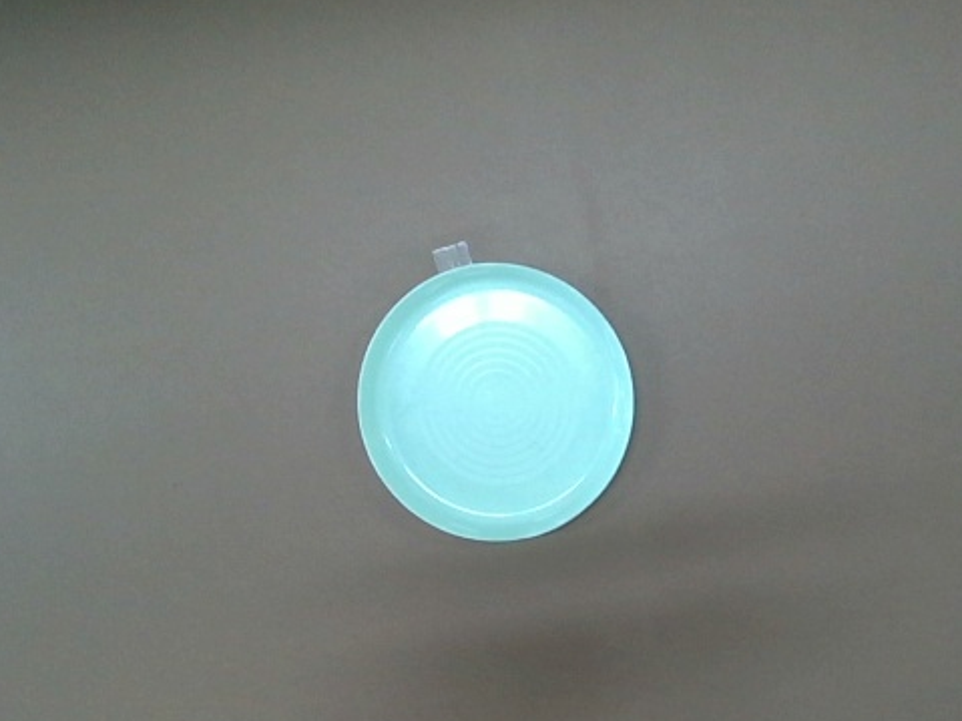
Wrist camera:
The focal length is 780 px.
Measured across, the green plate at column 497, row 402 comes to 19 cm.
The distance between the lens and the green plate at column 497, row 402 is 53 cm.
